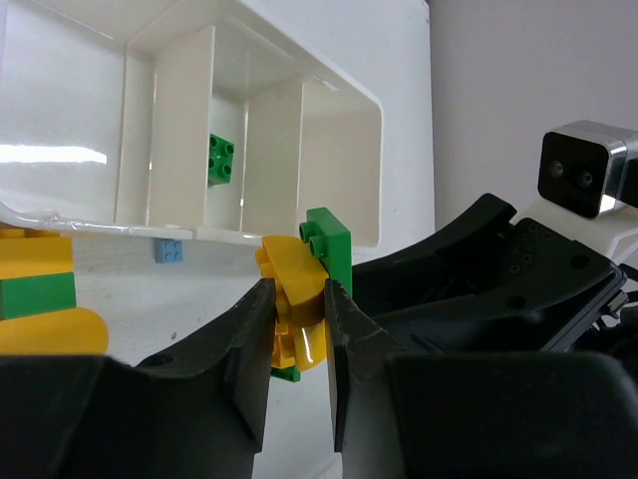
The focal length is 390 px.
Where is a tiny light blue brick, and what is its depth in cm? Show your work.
Pixel: (169, 251)
Edge pixels: (155, 251), (181, 251)
Apparent size = 181 − 155 = 26 px
Real size ≈ 1.8 cm
Distance = focal length × real size ÷ apparent size = 390 × 1.8 ÷ 26 = 27.0 cm
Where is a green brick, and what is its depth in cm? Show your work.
Pixel: (25, 296)
Edge pixels: (35, 277), (38, 313)
Apparent size = √((38 − 35)² + (313 − 277)²) = 36 px
Real size ≈ 1.8 cm
Distance = focal length × real size ÷ apparent size = 390 × 1.8 ÷ 36 = 19.5 cm
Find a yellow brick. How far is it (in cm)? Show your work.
Pixel: (25, 256)
Edge pixels: (34, 237), (37, 274)
Apparent size = √((37 − 34)² + (274 − 237)²) = 37 px
Real size ≈ 1.8 cm
Distance = focal length × real size ÷ apparent size = 390 × 1.8 ÷ 37 = 19.0 cm
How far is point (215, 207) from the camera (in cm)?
31.6
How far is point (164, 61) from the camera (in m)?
0.263
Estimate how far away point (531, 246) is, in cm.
20.0
